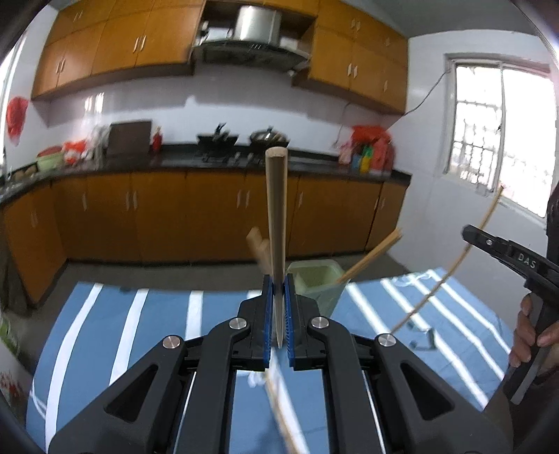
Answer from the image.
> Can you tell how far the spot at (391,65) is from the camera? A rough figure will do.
144 cm
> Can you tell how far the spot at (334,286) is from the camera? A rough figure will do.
32 cm
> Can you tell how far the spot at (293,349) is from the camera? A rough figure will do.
6 cm
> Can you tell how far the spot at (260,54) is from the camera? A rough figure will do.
118 cm
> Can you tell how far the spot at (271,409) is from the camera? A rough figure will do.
23 cm
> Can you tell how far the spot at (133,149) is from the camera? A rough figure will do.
142 cm
